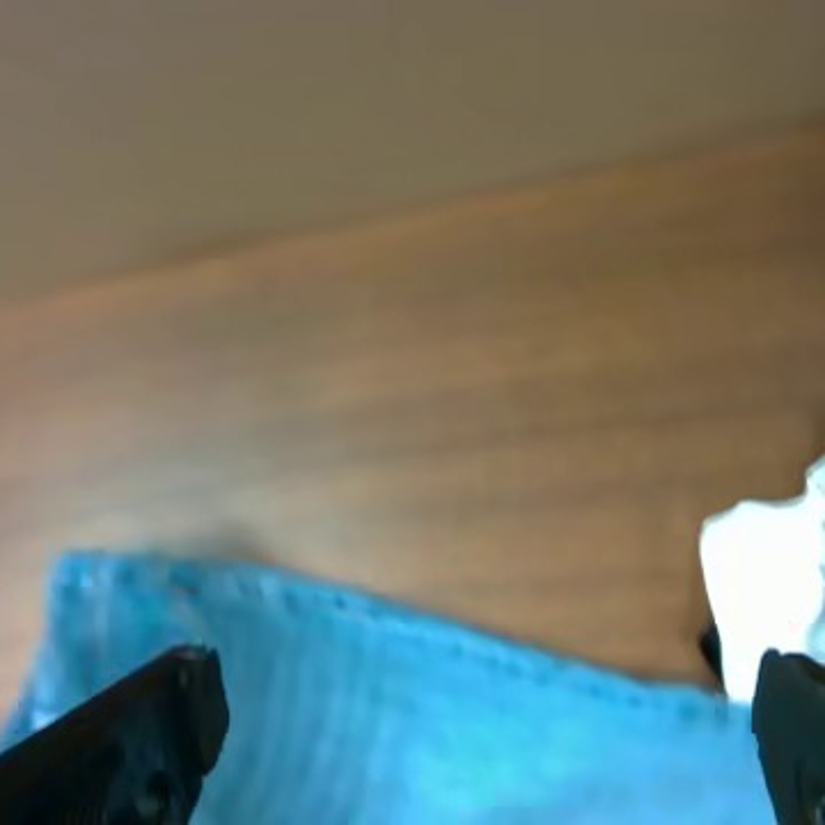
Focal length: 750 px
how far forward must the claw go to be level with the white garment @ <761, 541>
roughly 29.2 cm
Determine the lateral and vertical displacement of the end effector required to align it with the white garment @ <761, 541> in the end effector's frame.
right 15.8 cm; down 17.9 cm
